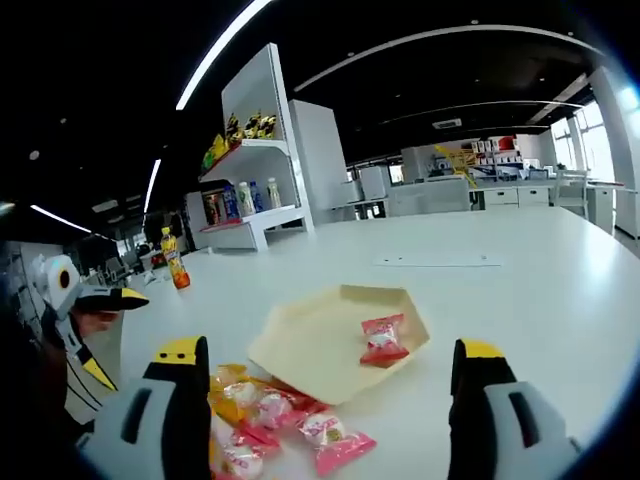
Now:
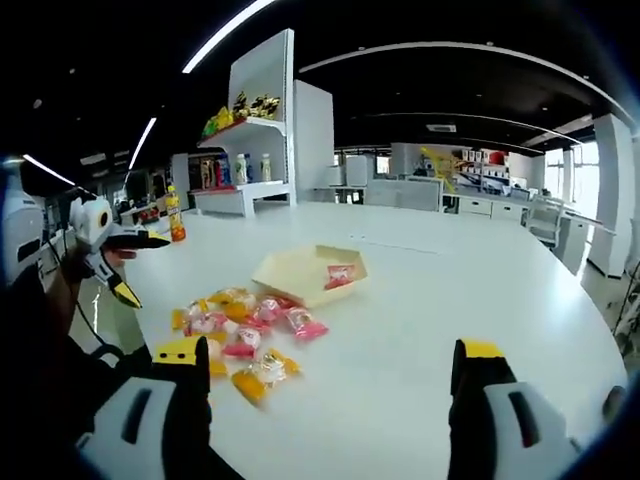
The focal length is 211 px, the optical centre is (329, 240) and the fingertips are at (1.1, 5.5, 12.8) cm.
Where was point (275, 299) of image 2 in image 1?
[284, 395]
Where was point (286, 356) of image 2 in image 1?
out of view
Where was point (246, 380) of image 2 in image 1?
out of view
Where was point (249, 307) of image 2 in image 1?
[244, 407]
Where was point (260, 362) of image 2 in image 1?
out of view
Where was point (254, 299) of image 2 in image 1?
[252, 392]
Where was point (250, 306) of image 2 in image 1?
[246, 405]
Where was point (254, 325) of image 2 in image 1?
[253, 438]
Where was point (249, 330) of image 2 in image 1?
[242, 453]
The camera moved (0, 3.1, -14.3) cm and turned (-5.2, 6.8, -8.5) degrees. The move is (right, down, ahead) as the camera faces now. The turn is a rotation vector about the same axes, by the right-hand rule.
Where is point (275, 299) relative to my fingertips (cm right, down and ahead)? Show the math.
Match in image 1: (284, 395)
Lens distortion: too large to triangulate
Depth ≈ 30.3 cm
Right of the camera ≈ -8.1 cm
Down from the camera ≈ 8.9 cm
Offset = (right, down, depth) − fingertips = (-8.1, 8.9, 30.3) − (1.1, 5.5, 12.8) = (-9.2, 3.4, 17.5) cm
Between the fingers? no
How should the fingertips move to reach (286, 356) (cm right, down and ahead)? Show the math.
Match in image 1: out of view, so can't triangulate
Depth ≈ 21.8 cm
Right of the camera ≈ -5.1 cm
Down from the camera ≈ 13.7 cm
Offset = (right, down, depth) − fingertips = (-5.1, 13.7, 21.8) − (1.1, 5.5, 12.8) = (-6.2, 8.2, 9.0) cm
Between the fingers? no
